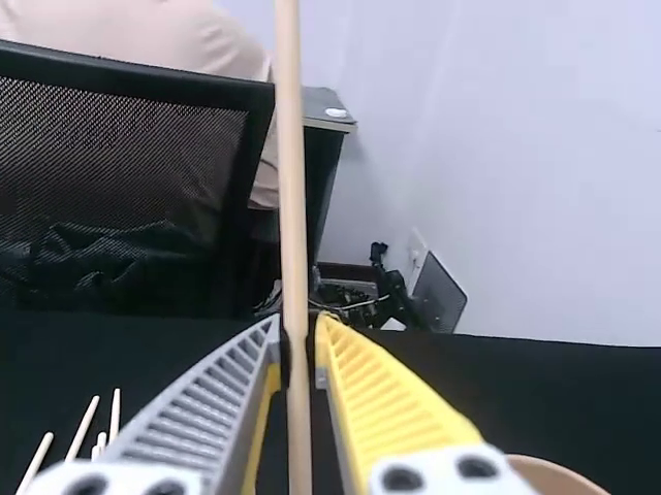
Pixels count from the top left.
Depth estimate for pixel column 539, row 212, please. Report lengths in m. Somewhere near 1.046 m.
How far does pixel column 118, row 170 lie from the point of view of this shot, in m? Close to 0.653 m.
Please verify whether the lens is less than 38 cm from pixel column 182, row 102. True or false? false
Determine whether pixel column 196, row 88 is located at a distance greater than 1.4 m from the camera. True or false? false
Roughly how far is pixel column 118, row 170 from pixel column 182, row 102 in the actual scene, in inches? The distance is about 5.6 in.
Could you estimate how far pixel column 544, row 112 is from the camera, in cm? Estimated at 105.4 cm.
